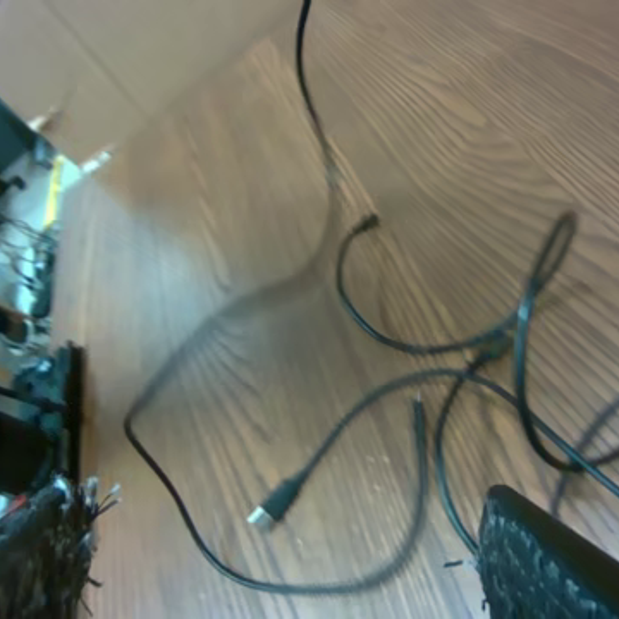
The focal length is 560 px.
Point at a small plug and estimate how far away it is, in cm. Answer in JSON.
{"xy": [269, 514], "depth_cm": 39.7}
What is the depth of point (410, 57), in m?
0.609
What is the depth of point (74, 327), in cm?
68.4
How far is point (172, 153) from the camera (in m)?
0.793
